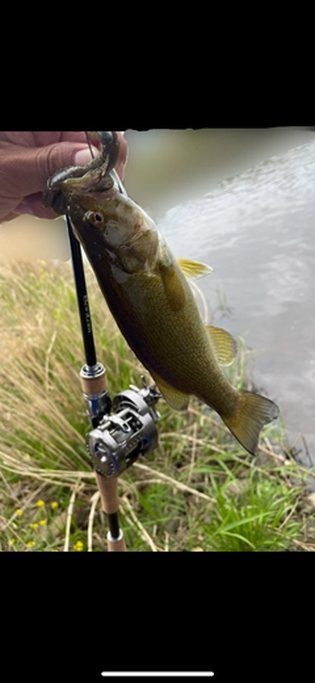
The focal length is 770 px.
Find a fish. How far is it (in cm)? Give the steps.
Location: (155, 298)
Opposite edges: (68, 170), (255, 453)
Size in the image = √((255 - 68)² + (453 - 170)²) = 339 px
Physical size ≈ 23.5 cm
Depth = focal length × physical size / size in the image = 770 × 23.5 / 339 = 53.4 cm
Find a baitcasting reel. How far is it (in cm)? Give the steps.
Location: (124, 430)
Opposite edges: (99, 473), (151, 386)
Size in the image = √((151 - 99)² + (473 - 386)²) = 101 px
Physical size ≈ 10.2 cm
Depth = focal length × physical size / size in the image = 770 × 10.2 / 101 = 77.8 cm
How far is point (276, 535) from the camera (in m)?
0.94
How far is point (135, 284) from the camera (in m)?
0.53
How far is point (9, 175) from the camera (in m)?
0.58
